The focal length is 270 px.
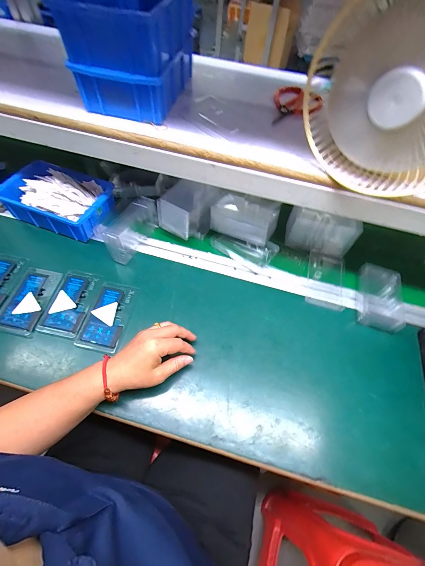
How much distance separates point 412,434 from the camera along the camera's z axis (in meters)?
0.417

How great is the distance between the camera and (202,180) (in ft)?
1.362

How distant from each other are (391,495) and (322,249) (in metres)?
0.423

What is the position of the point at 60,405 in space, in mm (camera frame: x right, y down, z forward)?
(-203, 165, 359)

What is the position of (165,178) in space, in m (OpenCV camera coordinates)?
(-0.108, -0.238, 0.609)

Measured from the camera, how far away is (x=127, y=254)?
21.48 inches

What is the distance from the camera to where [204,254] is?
0.572 meters

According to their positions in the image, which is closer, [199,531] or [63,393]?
[63,393]

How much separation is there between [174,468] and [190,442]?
0.155 metres

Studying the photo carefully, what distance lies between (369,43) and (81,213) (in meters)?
0.514

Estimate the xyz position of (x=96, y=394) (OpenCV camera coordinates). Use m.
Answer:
(-0.158, 0.152, 0.366)

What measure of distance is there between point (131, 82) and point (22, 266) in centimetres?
38.7

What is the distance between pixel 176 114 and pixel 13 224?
1.445ft

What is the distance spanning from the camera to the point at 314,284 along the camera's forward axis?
0.544 metres

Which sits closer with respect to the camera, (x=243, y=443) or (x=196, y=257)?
(x=243, y=443)

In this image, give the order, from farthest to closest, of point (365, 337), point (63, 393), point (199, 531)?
1. point (365, 337)
2. point (199, 531)
3. point (63, 393)

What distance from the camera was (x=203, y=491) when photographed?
0.460 metres

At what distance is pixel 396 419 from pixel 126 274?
1.743ft

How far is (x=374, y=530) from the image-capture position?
85.3cm

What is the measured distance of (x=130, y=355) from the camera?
38.0 centimetres

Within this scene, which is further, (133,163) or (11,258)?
(11,258)

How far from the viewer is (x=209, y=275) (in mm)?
541

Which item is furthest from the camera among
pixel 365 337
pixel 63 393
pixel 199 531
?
pixel 365 337
